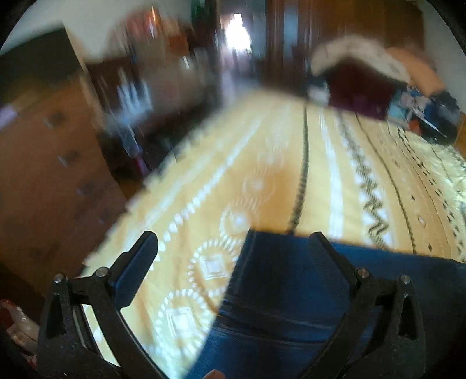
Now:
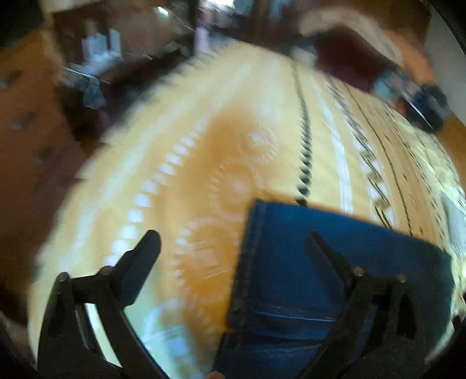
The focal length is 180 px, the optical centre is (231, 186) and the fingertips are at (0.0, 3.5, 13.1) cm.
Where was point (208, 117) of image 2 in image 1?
[223, 168]
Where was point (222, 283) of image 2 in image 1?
[219, 284]
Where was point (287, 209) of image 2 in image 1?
[277, 237]
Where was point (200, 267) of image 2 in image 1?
[206, 272]
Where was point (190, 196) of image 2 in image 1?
[206, 226]
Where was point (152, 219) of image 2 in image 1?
[178, 240]
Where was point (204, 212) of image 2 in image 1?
[214, 237]
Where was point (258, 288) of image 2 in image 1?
[246, 289]
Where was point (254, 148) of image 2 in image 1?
[257, 192]
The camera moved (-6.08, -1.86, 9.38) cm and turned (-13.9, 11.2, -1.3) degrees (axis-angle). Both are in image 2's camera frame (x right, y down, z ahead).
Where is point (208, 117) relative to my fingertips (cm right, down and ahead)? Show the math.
Match in image 1: (223, 168)
Lens distortion: too large to triangulate
Depth: about 33.2 cm
Right of the camera: about -4.4 cm
Down from the camera: about -13.5 cm
From the fingertips = (right, down, depth) - fingertips = (-4.4, -13.5, 33.2) - (0.0, 3.5, 13.1) = (-4.4, -17.0, 20.1) cm
Between the fingers? no
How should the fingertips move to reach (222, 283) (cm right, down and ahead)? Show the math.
Match in image 1: (219, 284)
Lens distortion: too large to triangulate
Depth: about 17.6 cm
Right of the camera: about -1.0 cm
Down from the camera: about 10.7 cm
From the fingertips = (right, down, depth) - fingertips = (-1.0, 10.7, 17.6) - (0.0, 3.5, 13.1) = (-1.0, 7.2, 4.5) cm
Between the fingers? no
